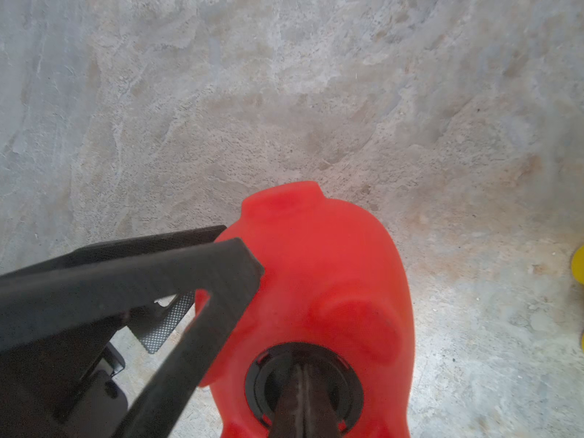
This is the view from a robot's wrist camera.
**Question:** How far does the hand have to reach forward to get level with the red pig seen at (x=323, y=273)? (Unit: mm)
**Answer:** ~7 millimeters

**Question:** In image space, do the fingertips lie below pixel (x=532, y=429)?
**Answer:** no

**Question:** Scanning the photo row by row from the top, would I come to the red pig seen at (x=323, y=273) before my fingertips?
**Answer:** yes

